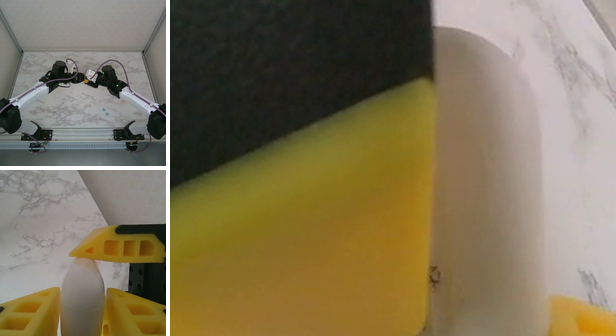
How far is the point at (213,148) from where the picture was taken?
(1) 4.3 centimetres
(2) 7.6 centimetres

1

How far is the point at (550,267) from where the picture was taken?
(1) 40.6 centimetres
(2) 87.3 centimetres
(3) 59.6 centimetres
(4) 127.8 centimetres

1

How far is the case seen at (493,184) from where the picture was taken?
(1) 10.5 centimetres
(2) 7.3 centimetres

2

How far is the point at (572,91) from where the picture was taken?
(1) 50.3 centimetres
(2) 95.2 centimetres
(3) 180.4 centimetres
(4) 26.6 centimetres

1

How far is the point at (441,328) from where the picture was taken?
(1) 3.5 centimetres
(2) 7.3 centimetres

2

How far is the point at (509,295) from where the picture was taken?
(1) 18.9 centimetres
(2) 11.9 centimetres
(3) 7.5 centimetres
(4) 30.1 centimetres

3

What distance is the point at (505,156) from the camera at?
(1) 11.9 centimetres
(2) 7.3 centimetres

2

